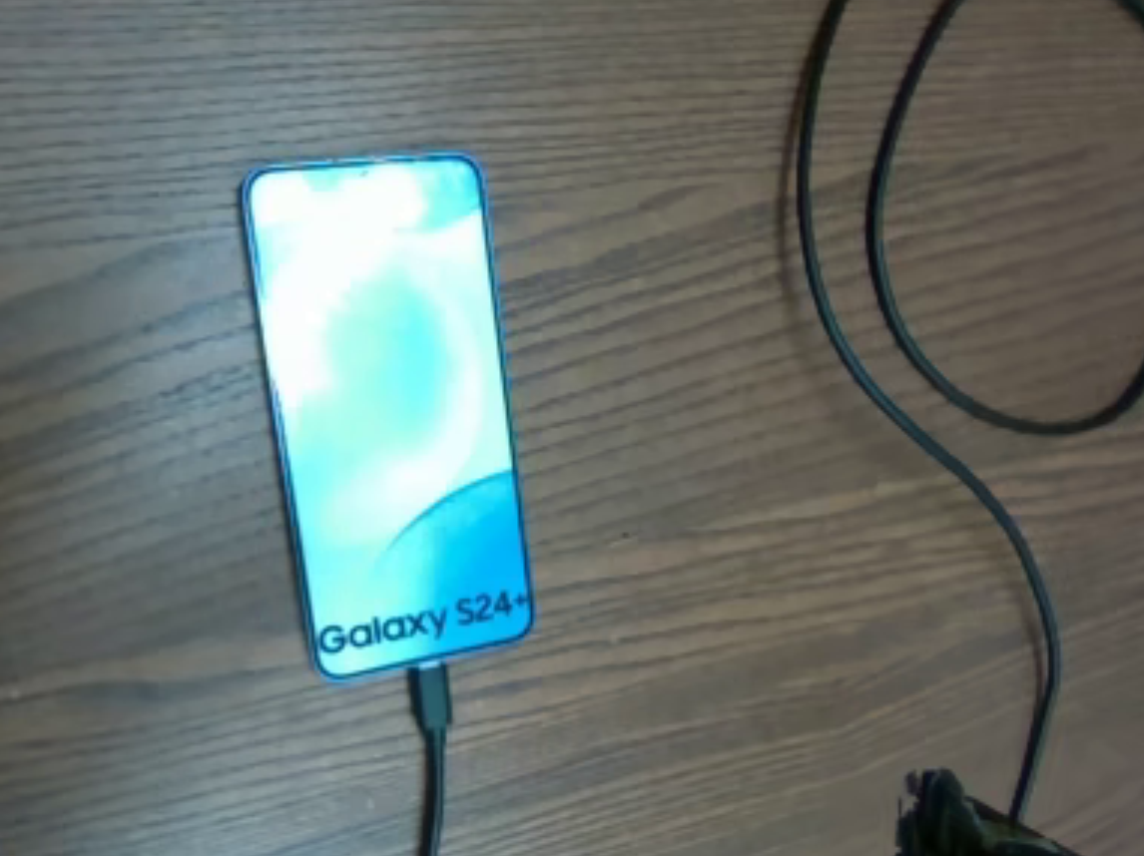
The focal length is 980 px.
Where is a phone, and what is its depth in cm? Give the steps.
Location: (369, 237)
Endpoints: (359, 164), (426, 659)
Size in the image = sqrt((426 - 359)^2 + (659 - 164)^2) = 500 px
True size ≈ 15.6 cm
Distance = focal length * true size / size in the image = 980 * 15.6 / 500 = 30.6 cm
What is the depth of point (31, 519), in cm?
28.1
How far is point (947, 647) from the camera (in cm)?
39.7
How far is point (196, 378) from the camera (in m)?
0.292
